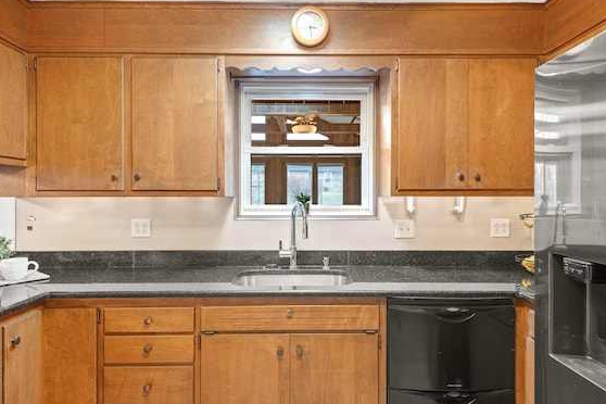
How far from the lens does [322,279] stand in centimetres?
243

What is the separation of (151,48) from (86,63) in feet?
1.13

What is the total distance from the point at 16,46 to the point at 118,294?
135cm

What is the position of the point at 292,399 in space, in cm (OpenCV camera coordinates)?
(-5, 89, 193)

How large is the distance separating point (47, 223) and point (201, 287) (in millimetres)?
1185

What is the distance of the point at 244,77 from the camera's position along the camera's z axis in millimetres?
2575

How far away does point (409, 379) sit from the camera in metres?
1.90

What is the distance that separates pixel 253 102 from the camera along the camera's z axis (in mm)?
2681

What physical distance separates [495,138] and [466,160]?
0.19 m

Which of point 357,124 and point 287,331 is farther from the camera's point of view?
point 357,124

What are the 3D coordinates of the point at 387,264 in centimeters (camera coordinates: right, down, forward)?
(50, 37, 254)

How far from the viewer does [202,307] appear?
6.33ft

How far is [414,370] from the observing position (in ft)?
6.23

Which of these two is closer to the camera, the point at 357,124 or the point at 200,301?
the point at 200,301

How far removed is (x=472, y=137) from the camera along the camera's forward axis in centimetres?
220

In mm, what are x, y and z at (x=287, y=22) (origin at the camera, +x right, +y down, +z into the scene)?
(-81, -929, 2200)

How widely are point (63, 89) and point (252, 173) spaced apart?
1.11 metres

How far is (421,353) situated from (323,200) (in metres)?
1.12

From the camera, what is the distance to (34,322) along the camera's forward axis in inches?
72.6

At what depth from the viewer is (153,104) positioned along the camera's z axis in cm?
220

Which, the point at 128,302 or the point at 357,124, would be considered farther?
the point at 357,124
